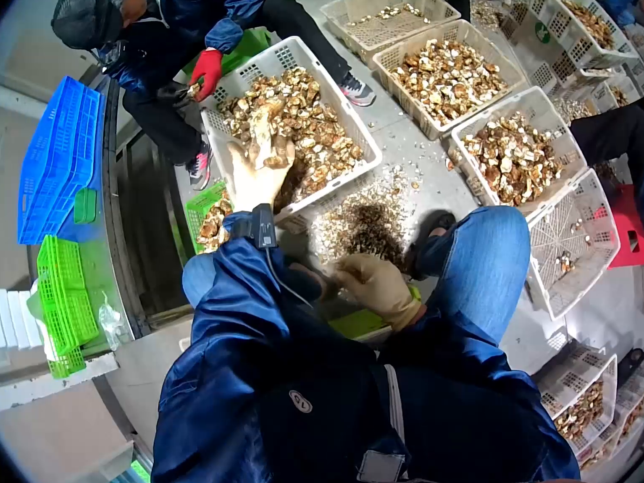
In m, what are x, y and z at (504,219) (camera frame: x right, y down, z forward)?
(0.268, -0.031, 0.312)

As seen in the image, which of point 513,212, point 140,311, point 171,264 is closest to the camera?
point 513,212

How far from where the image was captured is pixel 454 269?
1.226 feet

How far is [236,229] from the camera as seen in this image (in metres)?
0.410

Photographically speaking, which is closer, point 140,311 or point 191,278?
point 191,278

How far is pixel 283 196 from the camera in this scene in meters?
0.616

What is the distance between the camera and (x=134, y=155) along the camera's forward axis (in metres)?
0.913

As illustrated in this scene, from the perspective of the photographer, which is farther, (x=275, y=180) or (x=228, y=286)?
(x=275, y=180)

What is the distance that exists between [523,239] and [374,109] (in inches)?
28.04

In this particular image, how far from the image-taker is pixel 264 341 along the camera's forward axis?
30.8cm

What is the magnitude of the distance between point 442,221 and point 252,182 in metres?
0.579

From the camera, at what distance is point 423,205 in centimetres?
79.7

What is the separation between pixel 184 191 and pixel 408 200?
2.946 feet

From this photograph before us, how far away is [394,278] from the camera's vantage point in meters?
0.378

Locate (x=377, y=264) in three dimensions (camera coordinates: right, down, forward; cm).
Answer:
(8.5, 3.5, 38.6)

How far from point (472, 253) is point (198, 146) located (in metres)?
0.945

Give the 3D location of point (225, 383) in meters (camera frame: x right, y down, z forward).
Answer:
(-0.089, 0.130, 0.200)

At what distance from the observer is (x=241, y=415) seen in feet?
0.562

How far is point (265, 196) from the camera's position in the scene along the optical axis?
1.418 feet

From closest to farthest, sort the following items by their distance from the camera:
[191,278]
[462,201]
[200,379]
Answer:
[200,379]
[191,278]
[462,201]

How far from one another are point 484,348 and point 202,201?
0.961 metres

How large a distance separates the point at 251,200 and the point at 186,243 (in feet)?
1.975

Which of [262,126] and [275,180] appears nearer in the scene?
[262,126]
